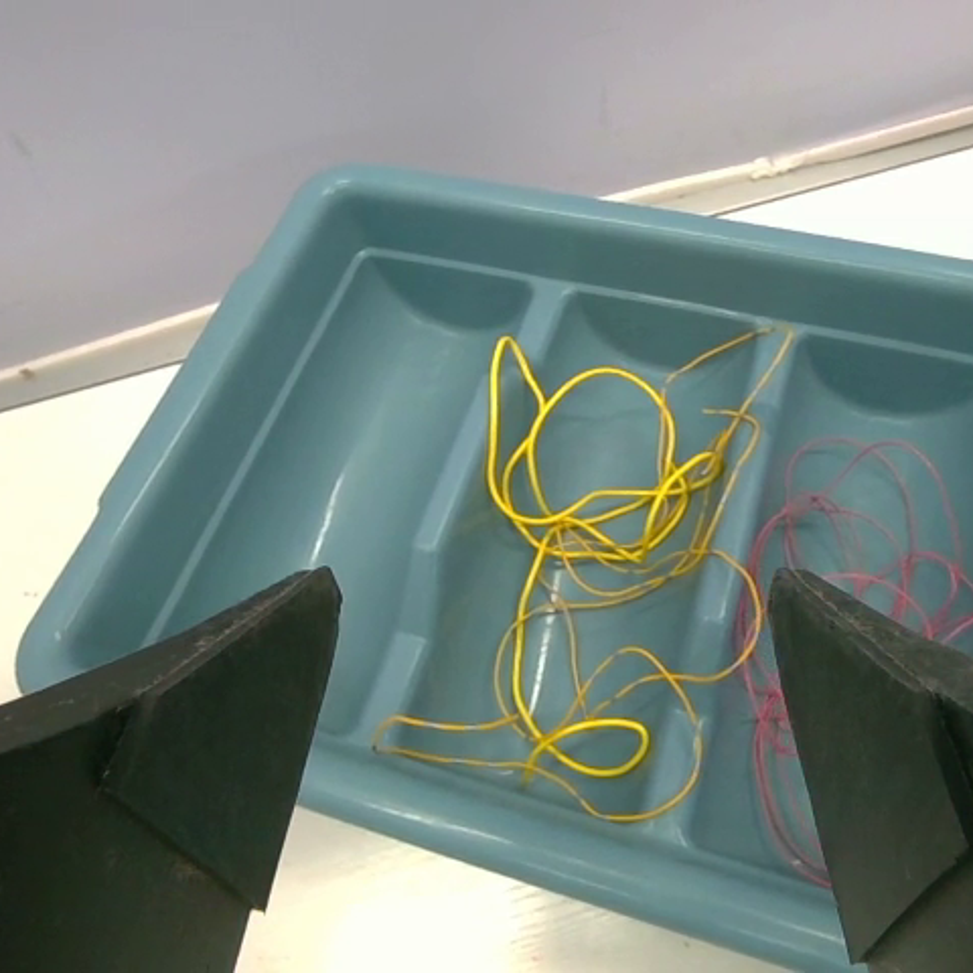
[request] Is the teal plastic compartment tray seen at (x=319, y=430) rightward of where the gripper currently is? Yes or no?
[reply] No.
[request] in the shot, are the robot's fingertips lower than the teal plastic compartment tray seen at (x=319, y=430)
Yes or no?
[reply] Yes.
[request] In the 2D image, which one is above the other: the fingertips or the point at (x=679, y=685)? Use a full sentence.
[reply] In the 2D image, the fingertips are above the point at (x=679, y=685).
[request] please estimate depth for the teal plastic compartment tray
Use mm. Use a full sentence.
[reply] The camera's distance to the teal plastic compartment tray comes out to 414mm.
